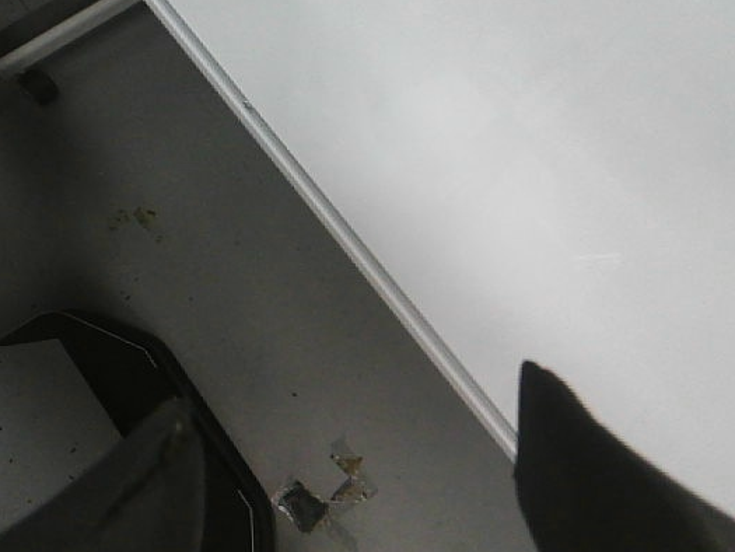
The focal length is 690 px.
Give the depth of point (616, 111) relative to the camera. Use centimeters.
Roughly 31.0 cm.
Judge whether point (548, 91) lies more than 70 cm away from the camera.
No
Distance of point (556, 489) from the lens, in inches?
It's about 3.9 in away.
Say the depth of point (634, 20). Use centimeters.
Its depth is about 29.0 cm.
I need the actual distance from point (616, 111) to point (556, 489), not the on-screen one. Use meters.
0.250 m
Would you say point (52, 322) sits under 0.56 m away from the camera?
No
